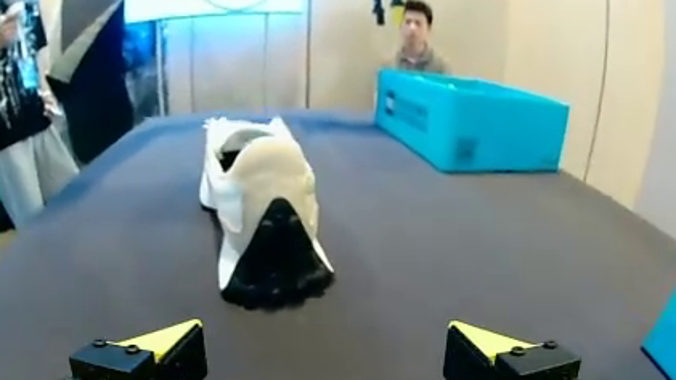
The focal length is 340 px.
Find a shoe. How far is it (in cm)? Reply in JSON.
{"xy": [259, 204], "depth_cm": 22.5}
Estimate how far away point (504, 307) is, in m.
0.247
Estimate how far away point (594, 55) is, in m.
1.498
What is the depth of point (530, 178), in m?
0.537
